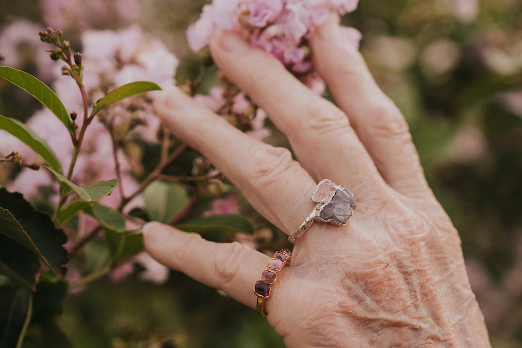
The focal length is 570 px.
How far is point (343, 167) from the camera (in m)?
0.188
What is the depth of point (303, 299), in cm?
17.3
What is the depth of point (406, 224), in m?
0.189
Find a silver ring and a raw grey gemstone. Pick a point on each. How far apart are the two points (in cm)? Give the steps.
Silver ring: at (328, 207), depth ~ 17.6 cm
Raw grey gemstone: at (338, 208), depth ~ 17.8 cm
Gap in the image plane ~ 0.3 cm
Depth gap = 17.8 - 17.6 = 0.2 cm
Straight-line distance = sqrt(gap in the image plane**2 + depth gap**2) = sqrt(0.3**2 + 0.2**2) = 0.4 cm
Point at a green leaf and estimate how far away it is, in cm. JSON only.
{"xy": [218, 224], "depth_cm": 19.6}
